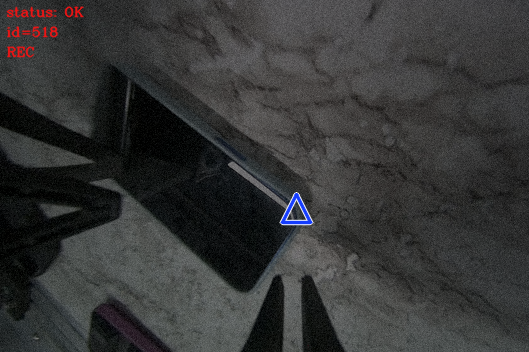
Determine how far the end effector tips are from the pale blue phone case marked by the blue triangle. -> Approximately 1.3 inches
